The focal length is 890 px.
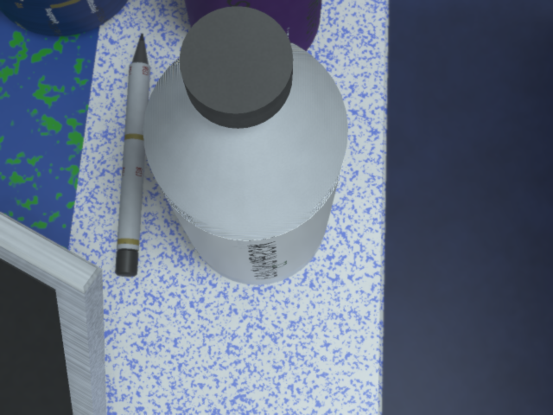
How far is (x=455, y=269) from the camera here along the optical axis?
1252mm

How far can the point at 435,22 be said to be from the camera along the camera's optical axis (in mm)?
1330

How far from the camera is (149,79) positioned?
44.1 cm

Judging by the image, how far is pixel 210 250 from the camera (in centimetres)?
35.2

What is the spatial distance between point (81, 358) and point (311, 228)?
0.344 ft

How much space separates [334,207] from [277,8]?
106 mm

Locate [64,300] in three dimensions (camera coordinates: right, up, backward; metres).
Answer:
(-0.055, -0.024, -0.233)

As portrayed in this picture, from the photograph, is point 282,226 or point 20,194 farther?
point 20,194

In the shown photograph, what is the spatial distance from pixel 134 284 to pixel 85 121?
0.279 ft

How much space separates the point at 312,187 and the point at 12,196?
8.10 inches

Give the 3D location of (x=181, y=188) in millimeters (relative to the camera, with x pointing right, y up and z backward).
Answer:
(-30, 6, -282)

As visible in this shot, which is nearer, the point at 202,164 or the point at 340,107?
the point at 202,164

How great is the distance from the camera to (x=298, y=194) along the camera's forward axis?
11.10 inches

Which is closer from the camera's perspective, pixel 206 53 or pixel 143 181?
pixel 206 53

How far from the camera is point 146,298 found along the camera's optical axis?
0.42 m

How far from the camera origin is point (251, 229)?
0.29 metres

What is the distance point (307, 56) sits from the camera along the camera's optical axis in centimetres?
29.3
